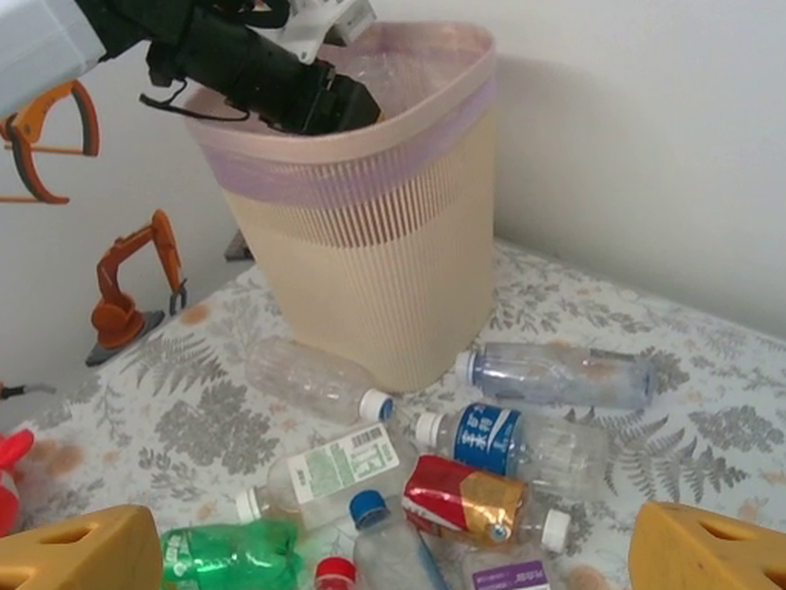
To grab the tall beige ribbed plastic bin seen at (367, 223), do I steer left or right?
Left, that's it.
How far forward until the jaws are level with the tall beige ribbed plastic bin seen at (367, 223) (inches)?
Still 15.9 in.
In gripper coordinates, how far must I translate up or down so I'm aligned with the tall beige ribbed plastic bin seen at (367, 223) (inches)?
It's 3.1 in down.
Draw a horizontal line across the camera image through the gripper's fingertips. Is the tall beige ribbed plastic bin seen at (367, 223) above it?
Yes.
